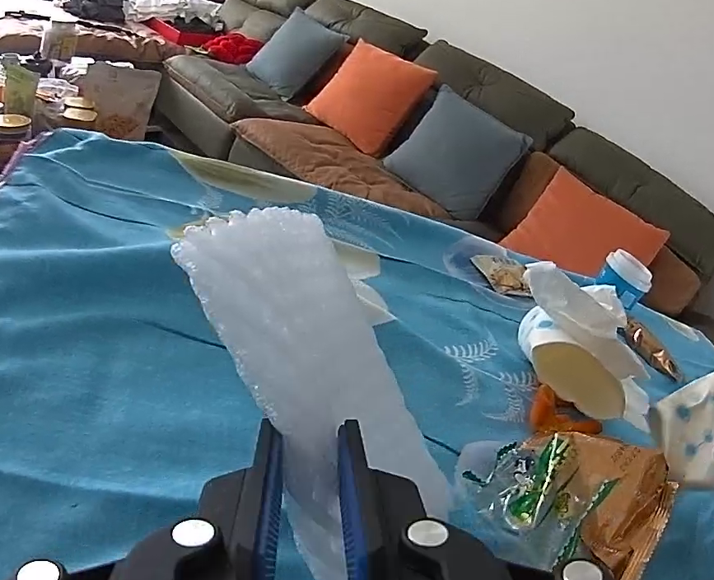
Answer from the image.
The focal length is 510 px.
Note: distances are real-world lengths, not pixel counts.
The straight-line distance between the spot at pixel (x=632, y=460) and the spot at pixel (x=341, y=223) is 28.2 centimetres.
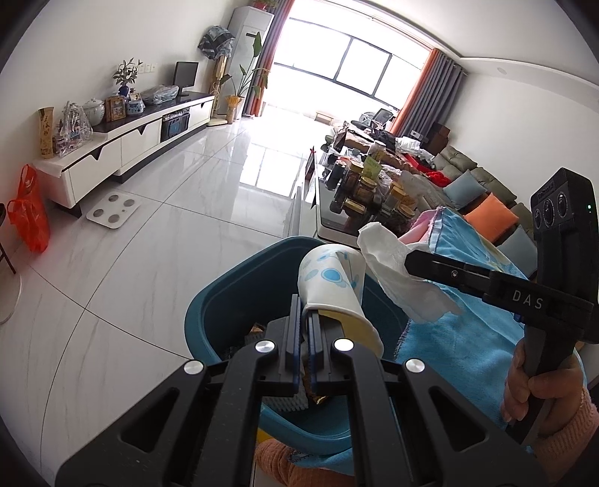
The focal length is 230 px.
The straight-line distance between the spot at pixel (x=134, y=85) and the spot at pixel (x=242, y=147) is 127.5 centimetres.
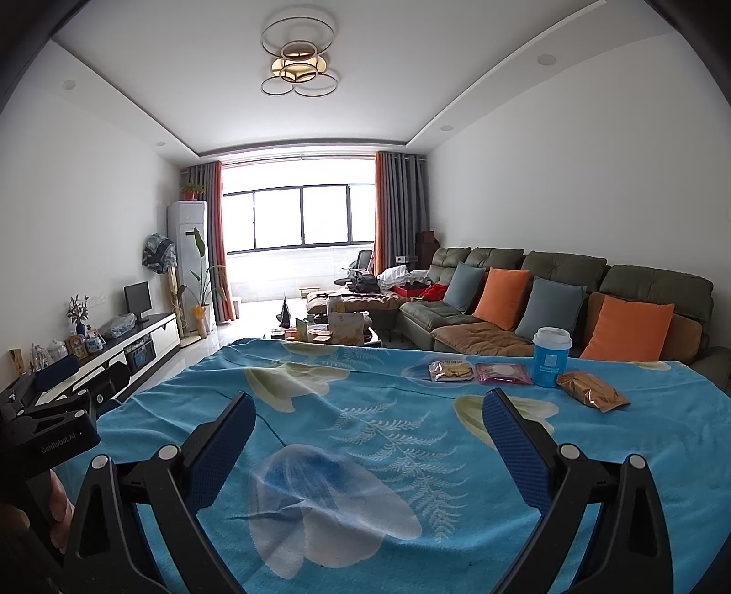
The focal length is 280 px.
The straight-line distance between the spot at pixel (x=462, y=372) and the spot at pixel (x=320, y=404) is 19.4 centimetres.
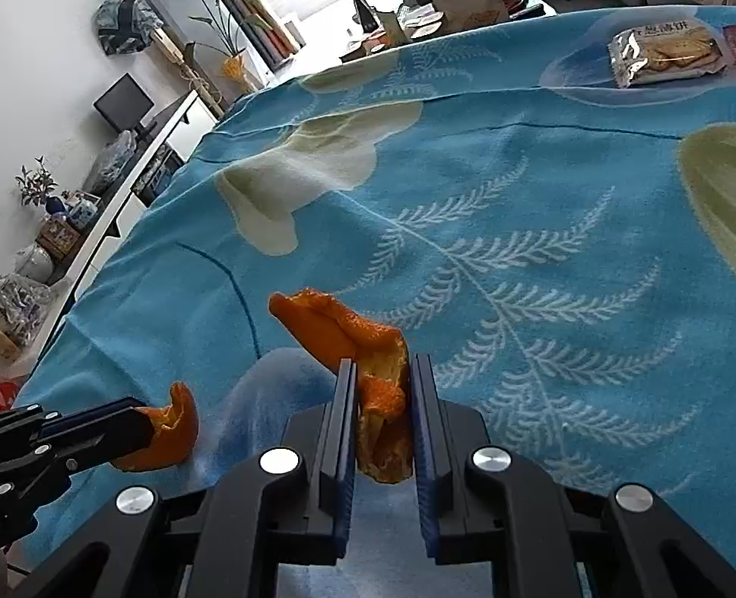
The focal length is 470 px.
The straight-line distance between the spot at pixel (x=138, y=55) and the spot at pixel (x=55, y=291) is 198.4 centimetres.
